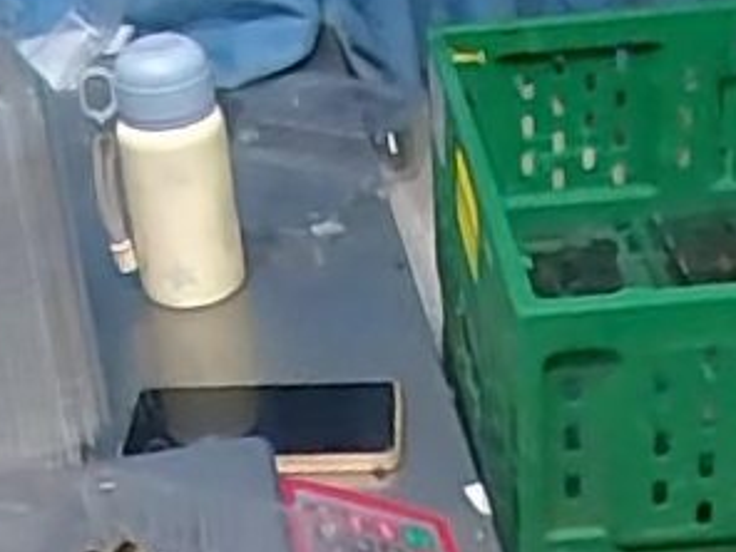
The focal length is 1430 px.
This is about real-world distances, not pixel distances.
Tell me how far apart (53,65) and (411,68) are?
0.36m

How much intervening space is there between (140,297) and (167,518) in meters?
0.42

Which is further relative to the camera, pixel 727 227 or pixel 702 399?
pixel 727 227

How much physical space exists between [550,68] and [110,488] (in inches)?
22.28

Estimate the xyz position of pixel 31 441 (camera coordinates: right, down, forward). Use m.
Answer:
(-0.193, 0.094, 0.815)

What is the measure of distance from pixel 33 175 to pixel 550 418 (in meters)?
0.30

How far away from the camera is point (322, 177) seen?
1115 millimetres

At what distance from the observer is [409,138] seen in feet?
3.81

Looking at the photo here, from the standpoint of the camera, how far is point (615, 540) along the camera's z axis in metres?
0.81

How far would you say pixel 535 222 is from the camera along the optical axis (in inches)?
44.12

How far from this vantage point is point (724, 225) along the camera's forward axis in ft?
3.79

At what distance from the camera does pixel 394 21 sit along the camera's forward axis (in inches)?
57.79

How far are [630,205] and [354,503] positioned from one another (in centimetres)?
49.3

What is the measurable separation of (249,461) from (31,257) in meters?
0.19

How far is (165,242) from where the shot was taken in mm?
974

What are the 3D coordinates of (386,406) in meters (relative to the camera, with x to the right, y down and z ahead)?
(0.010, 0.078, 0.876)

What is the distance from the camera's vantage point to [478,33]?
103.9 cm

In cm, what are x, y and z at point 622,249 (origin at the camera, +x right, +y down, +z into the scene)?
(19.6, -2.2, 114.1)

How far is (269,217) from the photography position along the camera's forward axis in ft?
3.58
